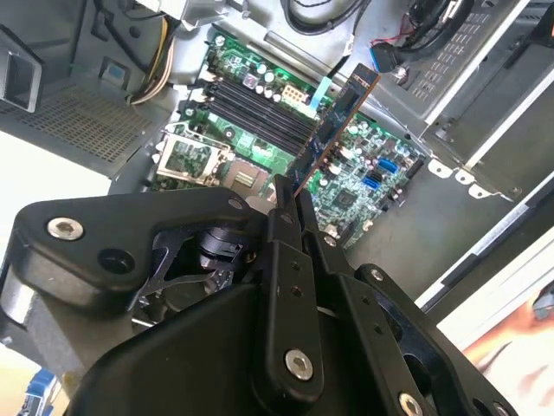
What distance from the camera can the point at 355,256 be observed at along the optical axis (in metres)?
0.415

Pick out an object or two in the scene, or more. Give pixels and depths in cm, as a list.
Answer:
- ram (339, 117): 13.9 cm
- green motherboard (363, 185): 38.0 cm

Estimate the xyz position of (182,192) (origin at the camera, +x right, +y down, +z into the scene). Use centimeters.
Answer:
(-2.8, -0.4, 10.1)

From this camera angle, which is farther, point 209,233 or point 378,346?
point 209,233

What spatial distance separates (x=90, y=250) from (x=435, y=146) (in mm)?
242

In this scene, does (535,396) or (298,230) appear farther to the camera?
(535,396)

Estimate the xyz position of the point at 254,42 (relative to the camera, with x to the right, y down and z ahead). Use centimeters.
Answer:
(-2.0, -15.1, 31.3)

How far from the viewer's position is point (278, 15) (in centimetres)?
30.6

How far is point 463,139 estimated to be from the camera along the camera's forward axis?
32.6 centimetres

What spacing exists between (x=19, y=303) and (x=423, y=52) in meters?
0.271

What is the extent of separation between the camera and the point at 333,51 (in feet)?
1.056

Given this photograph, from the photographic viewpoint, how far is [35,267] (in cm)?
6.3

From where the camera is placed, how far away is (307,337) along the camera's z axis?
0.070 meters

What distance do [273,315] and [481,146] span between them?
0.655 feet

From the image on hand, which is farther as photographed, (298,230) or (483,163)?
(483,163)

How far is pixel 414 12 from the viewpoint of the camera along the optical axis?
0.280 m

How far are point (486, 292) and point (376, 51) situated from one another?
0.677 ft

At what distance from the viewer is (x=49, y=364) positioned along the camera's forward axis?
0.065 m
